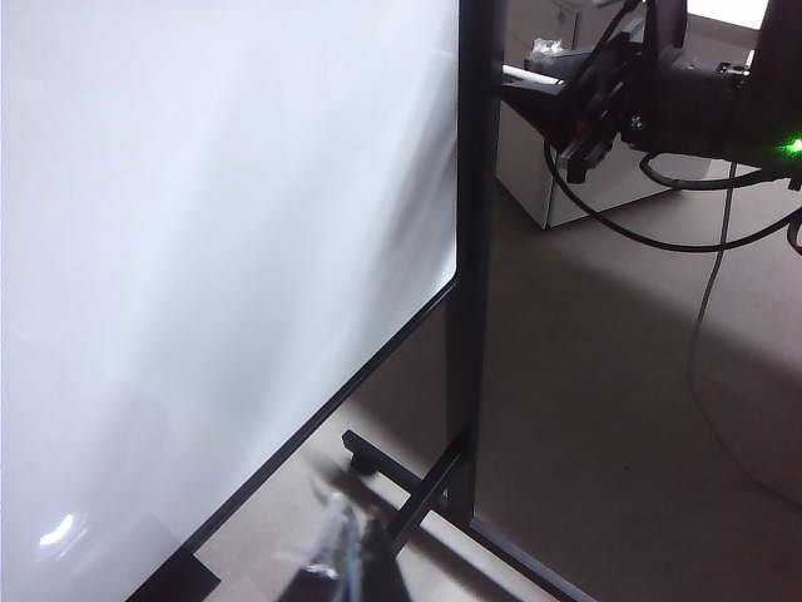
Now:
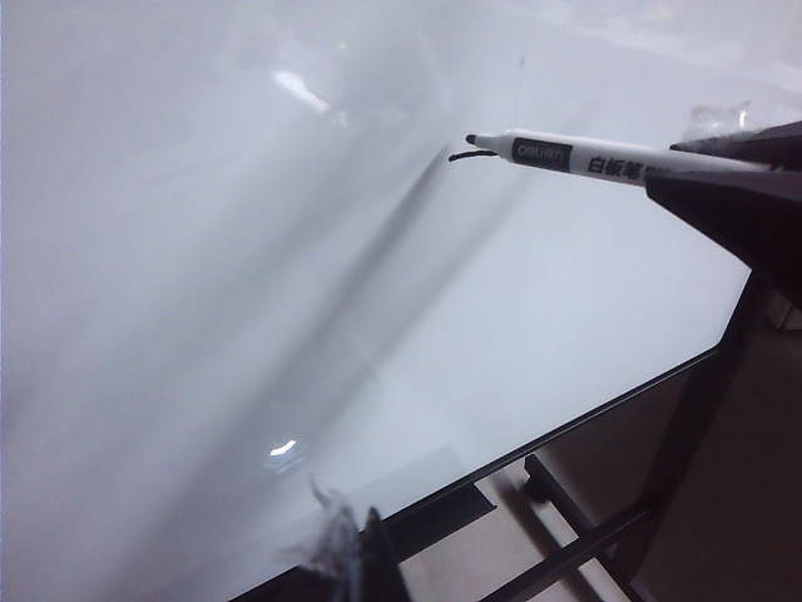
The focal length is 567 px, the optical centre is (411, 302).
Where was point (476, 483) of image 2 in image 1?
[197, 551]
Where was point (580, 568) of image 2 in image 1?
[422, 524]
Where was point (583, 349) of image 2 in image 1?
[271, 339]
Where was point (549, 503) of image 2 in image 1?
[378, 473]
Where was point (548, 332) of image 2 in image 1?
[196, 340]
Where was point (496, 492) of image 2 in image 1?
[324, 479]
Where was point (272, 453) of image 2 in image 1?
out of view
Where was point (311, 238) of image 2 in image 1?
out of view
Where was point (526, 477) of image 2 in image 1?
[351, 455]
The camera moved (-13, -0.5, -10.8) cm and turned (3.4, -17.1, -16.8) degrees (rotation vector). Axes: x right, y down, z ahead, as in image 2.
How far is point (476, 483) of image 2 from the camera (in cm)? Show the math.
Match in image 1: (197, 551)
Lens distortion: small
Without the rotation = (197, 551) rotated by (-3.4, 17.1, 16.8) degrees = (308, 525)
Parallax in x = 308 - 476 = -168 px
Pixels from centre = 308 - 411 = -103 px
Depth = (focal length · move right - pixels from centre · move ahead) / parallax = (567 · (-13) - (-103) · (-10.8)) / (-168) = (-7371 - 1112.4) / (-168) = -8483.4 / (-168) = 50.5 cm
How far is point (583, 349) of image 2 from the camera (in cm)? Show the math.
Match in image 1: (271, 339)
Lens distortion: small
Without the rotation = (271, 339) rotated by (-3.4, 17.1, 16.8) degrees = (431, 354)
Parallax in x = 431 - 583 = -152 px
Pixels from centre = 431 - 411 = 20 px
Depth = (focal length · move right - pixels from centre · move ahead) / parallax = (567 · (-13) - 20 · (-10.8)) / (-152) = (-7371 - (-216)) / (-152) = -7155 / (-152) = 47.1 cm
